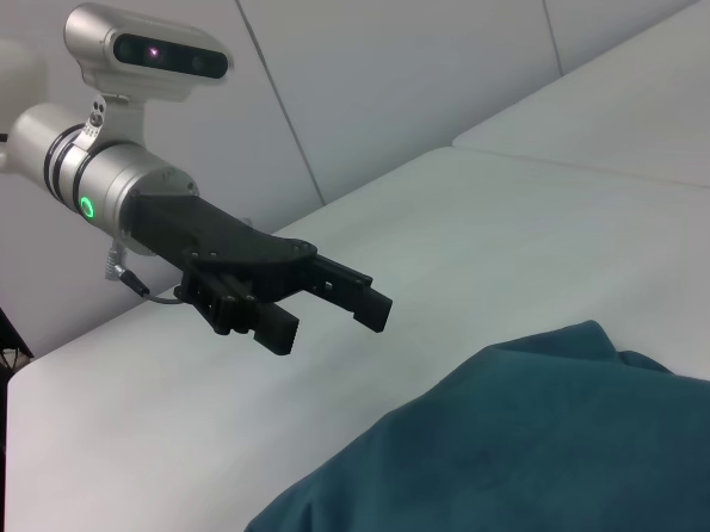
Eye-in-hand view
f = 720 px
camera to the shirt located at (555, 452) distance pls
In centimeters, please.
38.2
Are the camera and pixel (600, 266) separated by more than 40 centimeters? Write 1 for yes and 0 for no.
1
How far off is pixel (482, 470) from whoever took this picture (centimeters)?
39.1
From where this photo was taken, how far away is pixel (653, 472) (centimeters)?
34.7
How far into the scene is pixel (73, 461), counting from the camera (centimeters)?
59.5
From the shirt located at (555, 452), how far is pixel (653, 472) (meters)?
0.051
